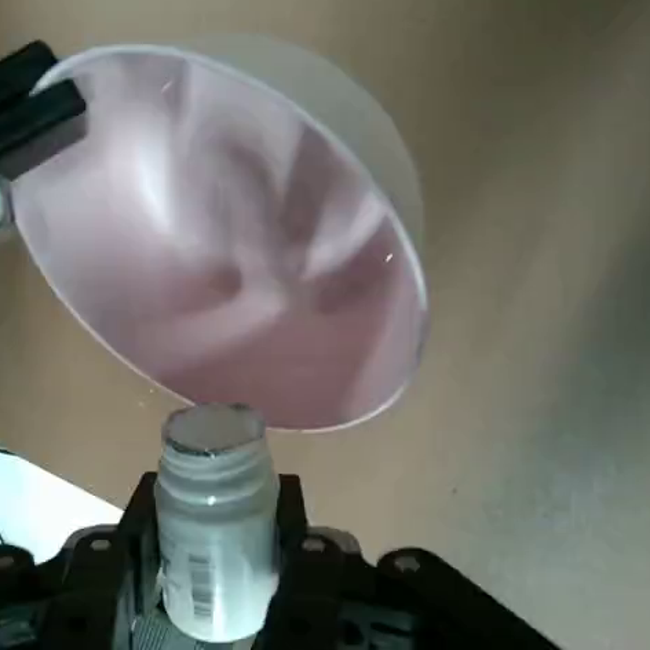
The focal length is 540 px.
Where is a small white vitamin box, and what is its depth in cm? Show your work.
Location: (212, 526)
Edge pixels: (157, 523), (276, 523)
Apparent size = 276 - 157 = 119 px
Physical size ≈ 2.9 cm
Distance from the camera = focal length × physical size / apparent size = 540 × 2.9 / 119 = 13.2 cm
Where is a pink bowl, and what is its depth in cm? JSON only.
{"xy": [221, 263], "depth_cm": 21.5}
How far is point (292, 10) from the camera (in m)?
0.335
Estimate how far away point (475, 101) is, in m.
0.315
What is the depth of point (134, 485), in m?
0.610
